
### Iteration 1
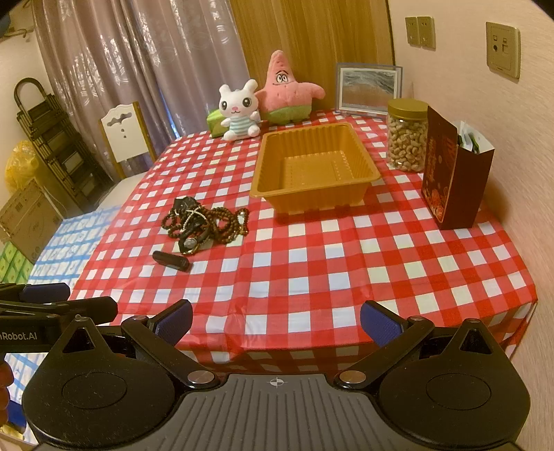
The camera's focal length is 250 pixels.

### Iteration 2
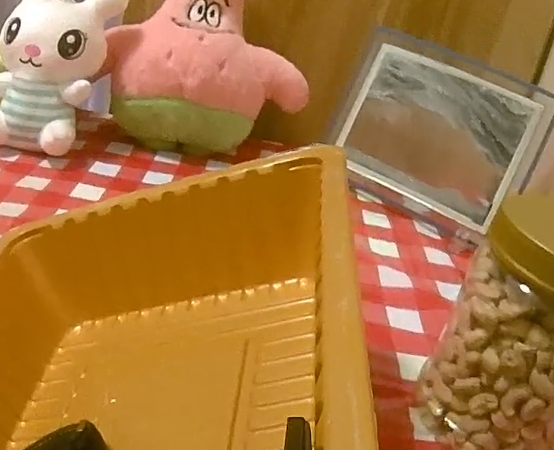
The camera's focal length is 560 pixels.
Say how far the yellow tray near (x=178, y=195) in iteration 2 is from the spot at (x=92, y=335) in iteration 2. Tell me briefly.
About 8 centimeters.

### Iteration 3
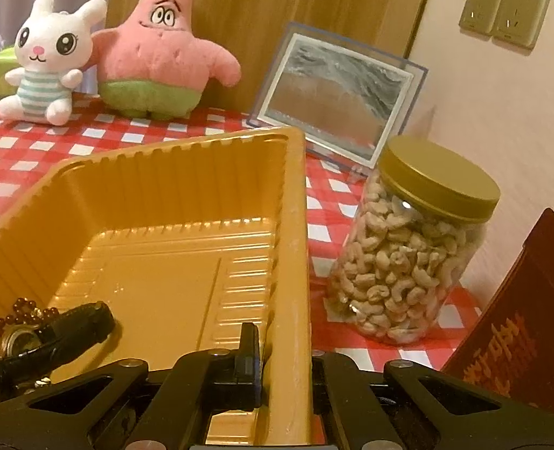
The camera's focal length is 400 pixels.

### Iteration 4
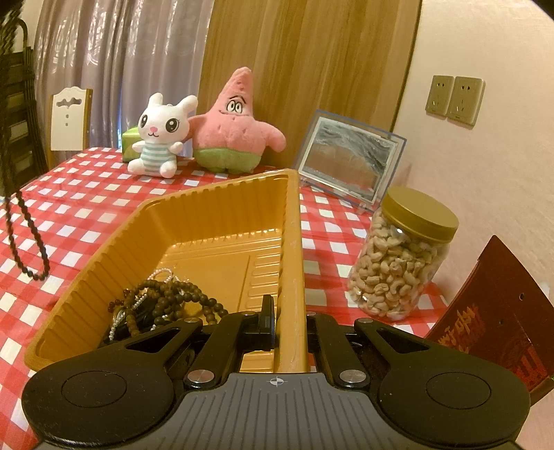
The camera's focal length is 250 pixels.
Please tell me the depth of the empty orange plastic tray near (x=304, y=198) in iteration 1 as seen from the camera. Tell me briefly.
The depth is 42 centimeters.
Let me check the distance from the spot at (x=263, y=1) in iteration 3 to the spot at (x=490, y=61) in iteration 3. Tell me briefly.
35 centimeters
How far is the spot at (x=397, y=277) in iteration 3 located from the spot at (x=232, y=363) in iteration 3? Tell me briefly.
Just about 20 centimeters.
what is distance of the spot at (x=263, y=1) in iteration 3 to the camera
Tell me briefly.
Approximately 55 centimeters.
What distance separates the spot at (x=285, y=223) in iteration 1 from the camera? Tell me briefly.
It's about 44 centimeters away.
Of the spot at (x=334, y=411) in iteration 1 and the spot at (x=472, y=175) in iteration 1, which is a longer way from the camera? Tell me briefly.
The spot at (x=472, y=175) in iteration 1, I'd say.
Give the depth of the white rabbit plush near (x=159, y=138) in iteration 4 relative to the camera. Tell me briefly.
About 45 centimeters.
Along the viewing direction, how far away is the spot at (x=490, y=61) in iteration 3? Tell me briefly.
Its depth is about 40 centimeters.
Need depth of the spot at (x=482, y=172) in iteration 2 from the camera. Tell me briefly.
Its depth is about 53 centimeters.
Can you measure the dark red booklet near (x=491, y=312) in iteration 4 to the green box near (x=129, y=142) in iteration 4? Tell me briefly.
That's roughly 67 centimeters.
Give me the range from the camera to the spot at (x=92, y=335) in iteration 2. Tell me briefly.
I'd estimate 28 centimeters.
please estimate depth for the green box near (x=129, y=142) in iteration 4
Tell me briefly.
I'd say 50 centimeters.
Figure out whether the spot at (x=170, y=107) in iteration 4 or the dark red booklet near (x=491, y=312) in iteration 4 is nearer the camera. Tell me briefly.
the dark red booklet near (x=491, y=312) in iteration 4
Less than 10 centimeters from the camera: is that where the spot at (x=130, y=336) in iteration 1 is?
yes
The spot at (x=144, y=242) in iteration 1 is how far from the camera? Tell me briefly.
Looks like 48 centimeters.
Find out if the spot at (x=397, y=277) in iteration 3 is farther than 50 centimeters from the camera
no
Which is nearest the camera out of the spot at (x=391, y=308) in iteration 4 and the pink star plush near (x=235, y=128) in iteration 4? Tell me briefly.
The spot at (x=391, y=308) in iteration 4, I think.
